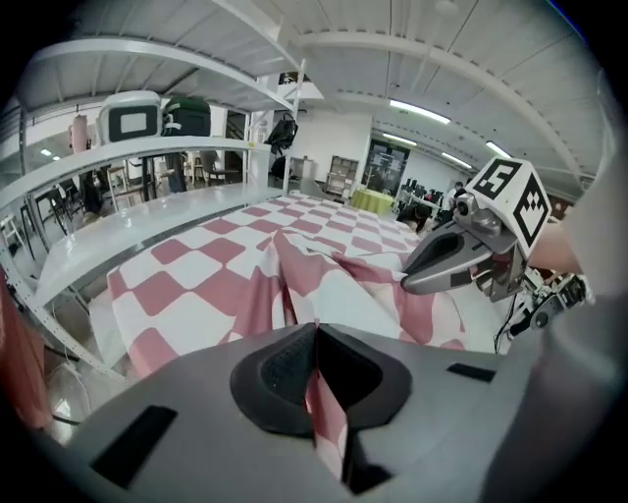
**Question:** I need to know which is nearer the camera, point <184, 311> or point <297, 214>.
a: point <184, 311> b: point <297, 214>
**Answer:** a

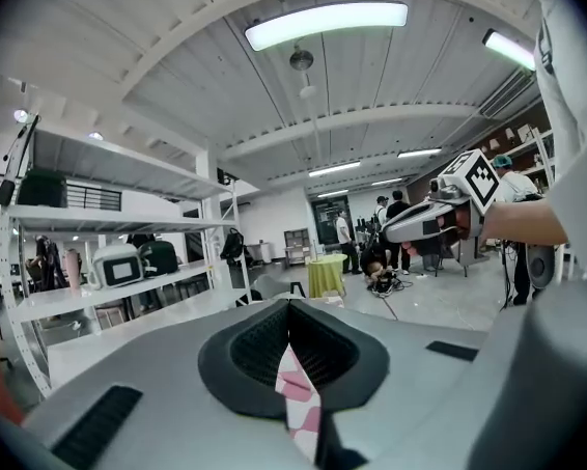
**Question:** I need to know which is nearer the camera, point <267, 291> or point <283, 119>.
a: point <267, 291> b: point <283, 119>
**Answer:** a

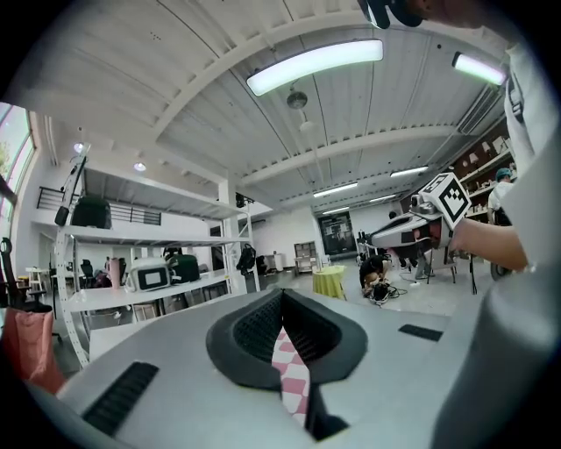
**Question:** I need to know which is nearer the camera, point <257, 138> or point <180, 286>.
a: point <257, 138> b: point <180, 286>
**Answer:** b

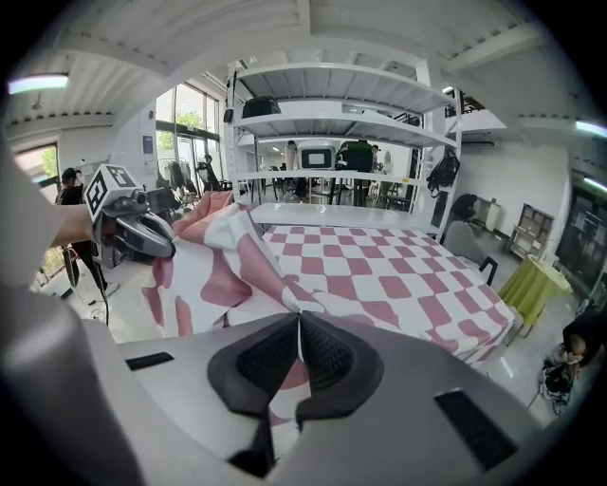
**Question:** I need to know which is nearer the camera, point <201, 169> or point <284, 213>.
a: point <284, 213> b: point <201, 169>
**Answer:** a

